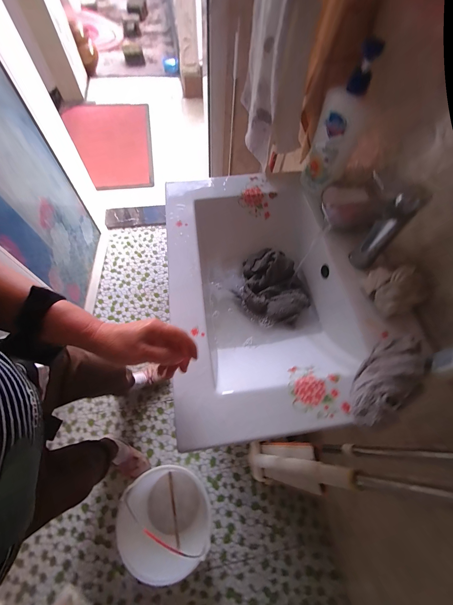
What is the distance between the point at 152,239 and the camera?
1549mm

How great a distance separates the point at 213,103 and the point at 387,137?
3.424ft

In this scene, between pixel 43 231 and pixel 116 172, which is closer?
pixel 43 231

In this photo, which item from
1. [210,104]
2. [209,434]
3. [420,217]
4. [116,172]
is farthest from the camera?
[116,172]

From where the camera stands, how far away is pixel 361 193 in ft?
1.75

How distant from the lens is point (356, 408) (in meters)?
0.35

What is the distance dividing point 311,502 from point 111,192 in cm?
211.8

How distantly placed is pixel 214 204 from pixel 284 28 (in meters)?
0.33

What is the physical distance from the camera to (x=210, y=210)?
0.60 meters

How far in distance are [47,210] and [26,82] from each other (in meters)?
0.97

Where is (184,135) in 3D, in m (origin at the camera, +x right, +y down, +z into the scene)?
(-0.396, -1.559, 2.269)

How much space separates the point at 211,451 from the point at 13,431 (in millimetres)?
1027

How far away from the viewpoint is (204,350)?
428mm

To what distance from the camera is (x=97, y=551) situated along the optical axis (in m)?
0.91

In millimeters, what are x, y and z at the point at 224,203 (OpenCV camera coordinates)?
(-5, -248, 609)

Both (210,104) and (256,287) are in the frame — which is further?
(210,104)

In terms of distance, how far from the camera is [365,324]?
0.47 meters

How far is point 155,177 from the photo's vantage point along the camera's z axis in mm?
1866

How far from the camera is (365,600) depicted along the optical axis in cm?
80.9

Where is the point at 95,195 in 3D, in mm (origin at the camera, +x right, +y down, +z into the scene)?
(-900, -736, 1660)

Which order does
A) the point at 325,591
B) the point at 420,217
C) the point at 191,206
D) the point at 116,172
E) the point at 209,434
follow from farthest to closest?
the point at 116,172 → the point at 325,591 → the point at 191,206 → the point at 420,217 → the point at 209,434

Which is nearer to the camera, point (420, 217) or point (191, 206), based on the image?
point (420, 217)

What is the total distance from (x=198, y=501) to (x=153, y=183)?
1909mm
